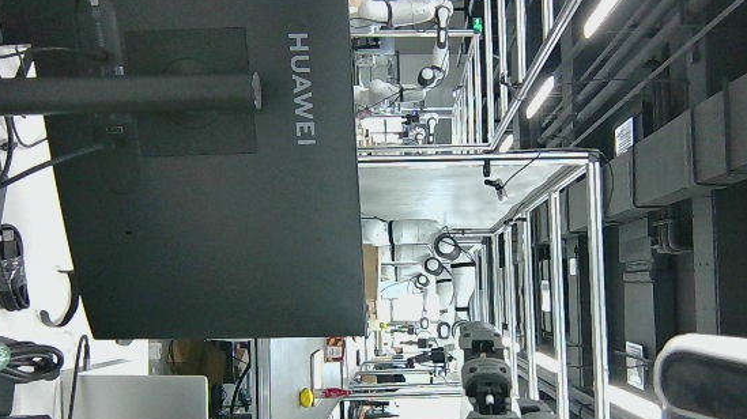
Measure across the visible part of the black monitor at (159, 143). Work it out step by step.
True span ≈ 31.6 cm
Edges: (51, 143), (354, 143)
Span in pixels = 354 − 51 = 303 px
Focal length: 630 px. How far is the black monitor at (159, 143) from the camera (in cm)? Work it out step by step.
Distance from the camera = focal length × true span / span in pixels = 630 × 31.6 / 303 = 65.7 cm
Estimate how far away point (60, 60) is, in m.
0.63
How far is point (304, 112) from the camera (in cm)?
64.3
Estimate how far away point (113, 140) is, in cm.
65.0
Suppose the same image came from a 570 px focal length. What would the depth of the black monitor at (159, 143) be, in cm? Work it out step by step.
Distance from the camera = focal length × true span / span in pixels = 570 × 31.6 / 303 = 59.4 cm
